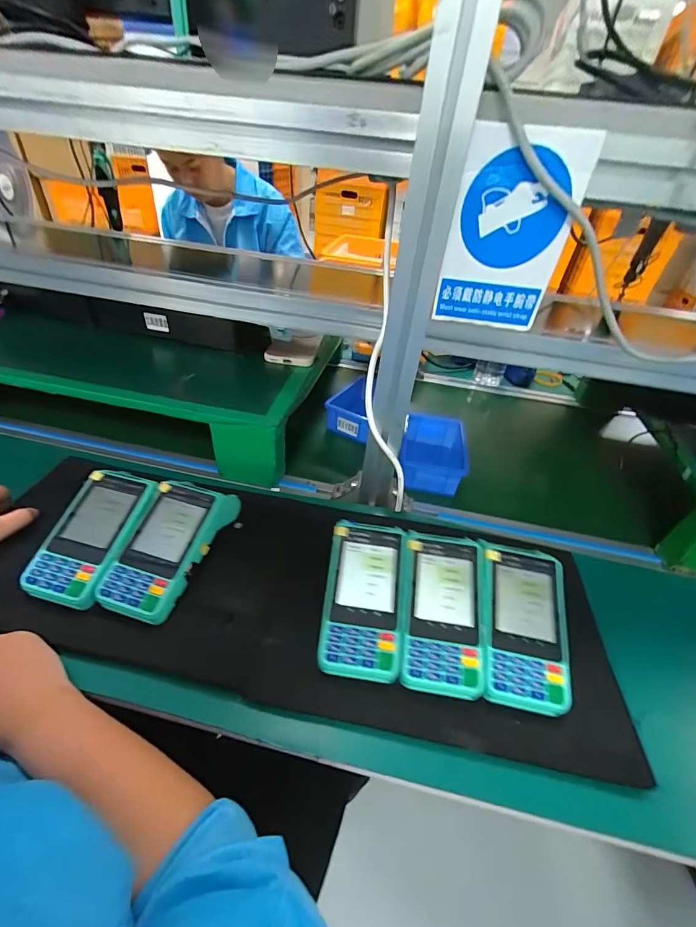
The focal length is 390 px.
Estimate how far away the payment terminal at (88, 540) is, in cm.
42.5
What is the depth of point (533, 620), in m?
0.358
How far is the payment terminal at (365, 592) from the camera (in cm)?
39.0
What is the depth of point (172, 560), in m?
0.401
